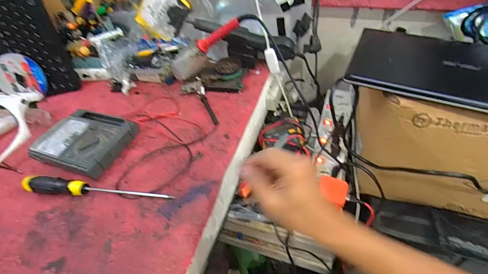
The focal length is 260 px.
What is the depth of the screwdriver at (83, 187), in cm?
40.5
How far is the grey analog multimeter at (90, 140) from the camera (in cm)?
48.1
